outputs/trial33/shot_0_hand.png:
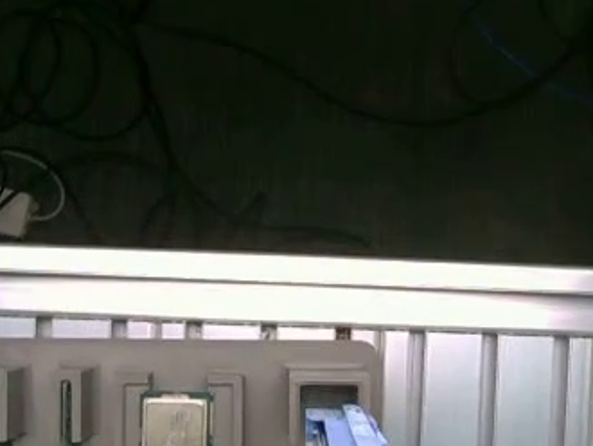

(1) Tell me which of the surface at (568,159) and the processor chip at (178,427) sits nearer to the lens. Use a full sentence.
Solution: For the surface at (568,159) versus the processor chip at (178,427), closer to the camera is the processor chip at (178,427).
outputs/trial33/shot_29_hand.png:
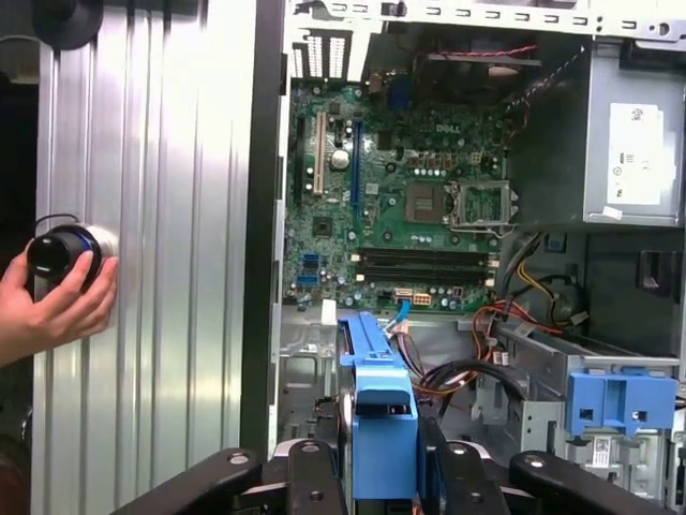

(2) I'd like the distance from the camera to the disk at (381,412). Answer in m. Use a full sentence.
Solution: The distance between the lens and the disk at (381,412) is 0.14 metres.
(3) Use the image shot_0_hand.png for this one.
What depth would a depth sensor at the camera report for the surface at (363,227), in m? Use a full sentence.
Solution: The camera sees the surface at (363,227) at a depth of 1.22 metres.
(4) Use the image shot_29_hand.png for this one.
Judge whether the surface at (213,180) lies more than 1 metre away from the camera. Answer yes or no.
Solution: No
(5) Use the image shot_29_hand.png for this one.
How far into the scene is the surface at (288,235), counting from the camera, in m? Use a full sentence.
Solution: The distance from the camera to the surface at (288,235) is 0.46 metres.
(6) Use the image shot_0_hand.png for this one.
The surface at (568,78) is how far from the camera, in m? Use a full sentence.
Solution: From the lens, the surface at (568,78) is about 1.25 metres away.
